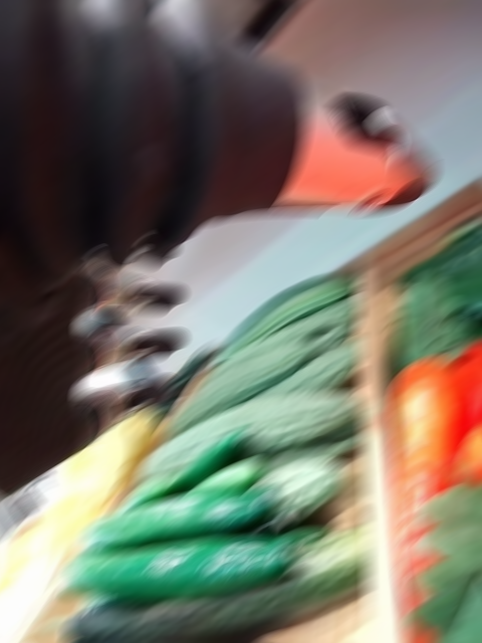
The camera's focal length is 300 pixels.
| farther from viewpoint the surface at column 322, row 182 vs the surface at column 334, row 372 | the surface at column 334, row 372 |
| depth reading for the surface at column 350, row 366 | 308 millimetres |
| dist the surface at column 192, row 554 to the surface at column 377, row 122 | 248 millimetres |
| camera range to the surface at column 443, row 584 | 119 millimetres |
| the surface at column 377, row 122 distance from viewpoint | 100 millimetres |
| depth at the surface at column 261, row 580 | 175 millimetres |
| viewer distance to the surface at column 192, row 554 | 193 millimetres |
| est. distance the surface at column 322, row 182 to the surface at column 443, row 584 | 160 millimetres |
